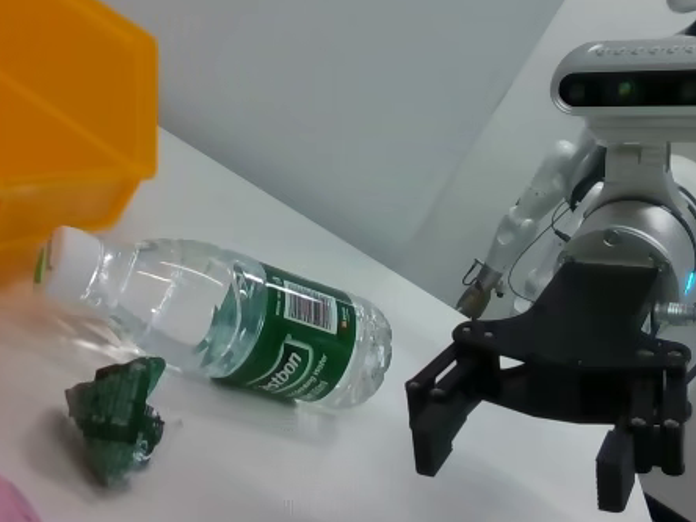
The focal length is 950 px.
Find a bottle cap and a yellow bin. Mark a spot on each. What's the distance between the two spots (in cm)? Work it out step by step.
Bottle cap: pixel (71, 256), depth ≈ 41.1 cm
Yellow bin: pixel (25, 135), depth ≈ 50.4 cm
Difference in the image plane ≈ 7.7 cm
Depth difference = 50.4 - 41.1 = 9.3 cm
Total distance = √(difference in the image plane² + depth difference²) = √(7.7² + 9.3²) = 12.1 cm
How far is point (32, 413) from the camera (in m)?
0.37
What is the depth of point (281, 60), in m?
0.85
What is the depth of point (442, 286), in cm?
270.4
